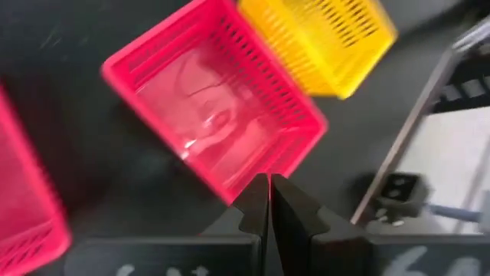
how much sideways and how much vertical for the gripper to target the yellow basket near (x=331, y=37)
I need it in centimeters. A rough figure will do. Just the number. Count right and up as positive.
[+9, +7]

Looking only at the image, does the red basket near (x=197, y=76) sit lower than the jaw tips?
no

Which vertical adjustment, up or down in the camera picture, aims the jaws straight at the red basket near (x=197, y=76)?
up

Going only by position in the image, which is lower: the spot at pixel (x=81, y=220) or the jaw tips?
the spot at pixel (x=81, y=220)

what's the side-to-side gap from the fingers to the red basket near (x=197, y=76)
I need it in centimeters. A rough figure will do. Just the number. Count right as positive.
-6

